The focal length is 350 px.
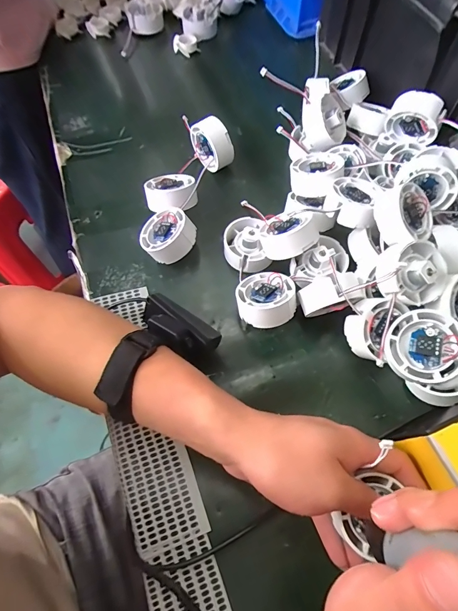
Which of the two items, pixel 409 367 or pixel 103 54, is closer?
pixel 409 367

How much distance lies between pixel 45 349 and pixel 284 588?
0.25m

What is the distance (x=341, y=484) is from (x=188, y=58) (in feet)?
1.93

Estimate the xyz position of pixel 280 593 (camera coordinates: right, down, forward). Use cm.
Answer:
(3.8, 20.9, 25.3)

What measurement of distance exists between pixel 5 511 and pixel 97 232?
34.9 cm

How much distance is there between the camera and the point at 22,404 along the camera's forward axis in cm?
104.5

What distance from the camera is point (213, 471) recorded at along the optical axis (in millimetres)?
288

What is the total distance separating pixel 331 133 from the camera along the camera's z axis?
1.312 ft

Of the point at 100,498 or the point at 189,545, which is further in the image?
the point at 100,498

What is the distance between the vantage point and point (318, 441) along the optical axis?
217mm

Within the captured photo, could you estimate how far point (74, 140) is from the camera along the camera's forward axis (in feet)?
1.47

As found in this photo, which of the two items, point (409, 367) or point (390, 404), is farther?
point (390, 404)

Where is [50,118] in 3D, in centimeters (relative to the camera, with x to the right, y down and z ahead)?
(-24.8, -26.0, 48.5)

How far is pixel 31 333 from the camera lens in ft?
0.87

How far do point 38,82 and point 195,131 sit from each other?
283 millimetres

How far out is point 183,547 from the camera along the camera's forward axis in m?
0.26

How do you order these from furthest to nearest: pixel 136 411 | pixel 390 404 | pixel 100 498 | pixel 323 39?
pixel 323 39 → pixel 100 498 → pixel 390 404 → pixel 136 411

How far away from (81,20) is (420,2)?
1.692ft

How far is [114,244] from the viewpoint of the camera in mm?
379

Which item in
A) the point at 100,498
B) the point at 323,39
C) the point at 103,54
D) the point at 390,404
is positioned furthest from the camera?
the point at 103,54

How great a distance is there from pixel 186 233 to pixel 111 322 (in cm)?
11.8

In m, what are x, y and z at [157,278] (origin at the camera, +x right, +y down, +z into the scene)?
(-0.074, -0.028, 0.362)

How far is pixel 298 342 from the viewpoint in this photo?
12.85 inches
